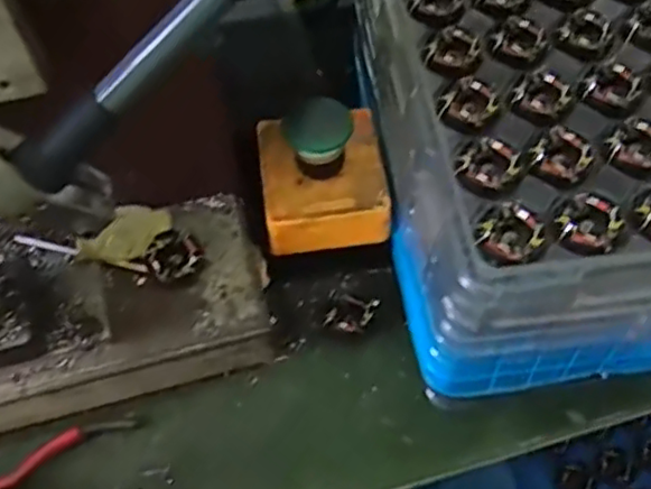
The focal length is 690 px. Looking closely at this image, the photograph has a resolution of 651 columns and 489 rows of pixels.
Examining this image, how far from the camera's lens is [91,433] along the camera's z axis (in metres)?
0.388

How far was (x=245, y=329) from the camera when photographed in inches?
14.53

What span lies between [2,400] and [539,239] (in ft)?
0.913

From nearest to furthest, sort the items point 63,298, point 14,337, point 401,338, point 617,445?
point 14,337, point 63,298, point 401,338, point 617,445

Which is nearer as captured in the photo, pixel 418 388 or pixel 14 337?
pixel 14 337

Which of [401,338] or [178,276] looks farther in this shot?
[401,338]

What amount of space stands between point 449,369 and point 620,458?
1.145 ft

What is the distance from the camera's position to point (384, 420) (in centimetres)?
39.6

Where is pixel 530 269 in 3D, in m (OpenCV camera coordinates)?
(0.090, 0.011, 0.305)

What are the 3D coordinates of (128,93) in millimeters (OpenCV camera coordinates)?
(-72, -55, 253)

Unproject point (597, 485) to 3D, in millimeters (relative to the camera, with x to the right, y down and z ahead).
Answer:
(239, 211, 609)

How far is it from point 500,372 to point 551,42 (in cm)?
18.2

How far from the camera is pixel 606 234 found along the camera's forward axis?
31.9 centimetres

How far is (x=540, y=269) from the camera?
0.998 feet

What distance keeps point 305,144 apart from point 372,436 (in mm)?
168

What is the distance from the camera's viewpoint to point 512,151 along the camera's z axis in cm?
34.1

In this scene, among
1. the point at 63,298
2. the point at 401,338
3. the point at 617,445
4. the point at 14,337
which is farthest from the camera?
the point at 617,445

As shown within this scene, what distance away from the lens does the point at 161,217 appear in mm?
395

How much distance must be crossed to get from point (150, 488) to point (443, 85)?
10.50 inches

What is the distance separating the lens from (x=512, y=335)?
327 mm

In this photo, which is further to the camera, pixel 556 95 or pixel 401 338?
pixel 401 338

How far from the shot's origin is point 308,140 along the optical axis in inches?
15.10

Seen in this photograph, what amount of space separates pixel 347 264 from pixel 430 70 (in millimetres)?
135
